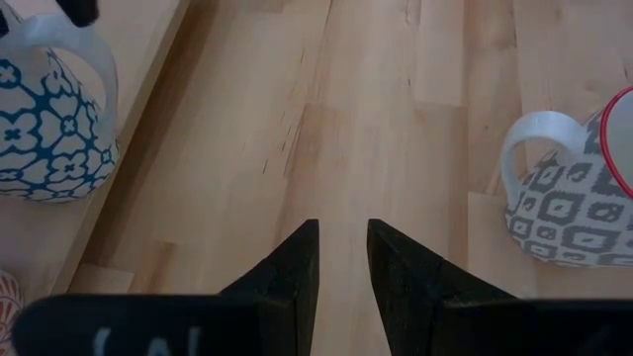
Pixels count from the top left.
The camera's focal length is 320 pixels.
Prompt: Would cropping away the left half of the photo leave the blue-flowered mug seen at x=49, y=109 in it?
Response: no

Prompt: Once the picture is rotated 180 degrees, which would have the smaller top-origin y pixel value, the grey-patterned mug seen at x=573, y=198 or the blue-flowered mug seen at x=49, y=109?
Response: the grey-patterned mug

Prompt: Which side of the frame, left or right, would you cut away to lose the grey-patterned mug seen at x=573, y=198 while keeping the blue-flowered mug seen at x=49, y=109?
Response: right

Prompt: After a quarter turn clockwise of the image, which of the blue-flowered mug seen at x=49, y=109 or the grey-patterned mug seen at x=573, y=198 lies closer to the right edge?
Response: the blue-flowered mug

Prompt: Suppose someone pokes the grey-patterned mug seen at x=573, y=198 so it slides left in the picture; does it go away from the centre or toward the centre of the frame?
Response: toward the centre

